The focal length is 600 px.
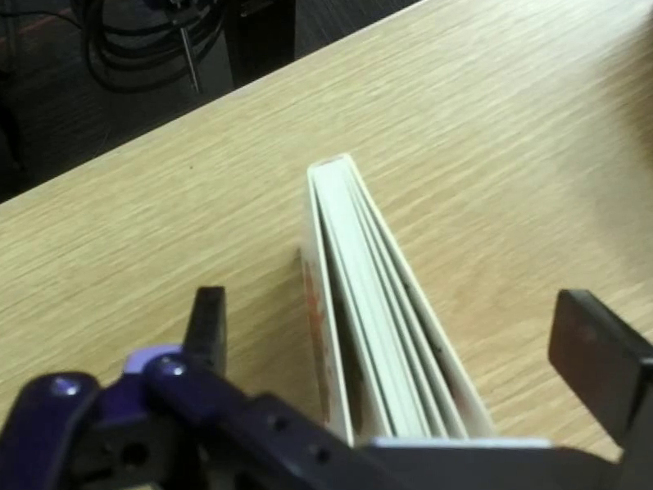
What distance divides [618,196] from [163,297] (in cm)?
20.6

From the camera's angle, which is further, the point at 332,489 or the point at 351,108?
the point at 351,108

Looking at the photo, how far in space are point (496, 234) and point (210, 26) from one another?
400mm

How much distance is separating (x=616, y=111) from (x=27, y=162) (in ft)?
3.487

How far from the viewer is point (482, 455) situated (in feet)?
0.317

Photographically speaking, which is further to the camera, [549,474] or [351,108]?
[351,108]

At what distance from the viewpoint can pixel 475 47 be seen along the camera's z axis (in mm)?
293

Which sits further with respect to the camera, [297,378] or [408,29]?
[408,29]

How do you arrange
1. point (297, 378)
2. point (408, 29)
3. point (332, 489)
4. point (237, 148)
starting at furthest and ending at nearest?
1. point (408, 29)
2. point (237, 148)
3. point (297, 378)
4. point (332, 489)

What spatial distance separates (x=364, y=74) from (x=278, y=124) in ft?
0.157

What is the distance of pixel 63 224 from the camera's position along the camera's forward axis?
25.9 cm

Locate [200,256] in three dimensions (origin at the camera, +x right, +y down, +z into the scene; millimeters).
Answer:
(-55, 5, 260)

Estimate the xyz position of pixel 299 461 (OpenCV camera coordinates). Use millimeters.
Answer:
(-4, 30, 84)

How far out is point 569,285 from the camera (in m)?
0.269

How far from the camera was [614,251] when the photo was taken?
273 millimetres

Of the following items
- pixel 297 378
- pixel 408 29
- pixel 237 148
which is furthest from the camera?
pixel 408 29

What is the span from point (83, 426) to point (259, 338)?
15.8 cm

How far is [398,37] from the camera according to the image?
0.958 ft

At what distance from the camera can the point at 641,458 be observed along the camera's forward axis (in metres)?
0.087

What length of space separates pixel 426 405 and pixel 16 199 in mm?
209

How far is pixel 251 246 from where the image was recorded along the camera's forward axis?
26.3 cm

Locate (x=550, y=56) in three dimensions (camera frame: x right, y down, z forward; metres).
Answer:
(0.106, -0.090, 0.294)

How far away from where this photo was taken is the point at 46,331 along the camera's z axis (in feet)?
0.809
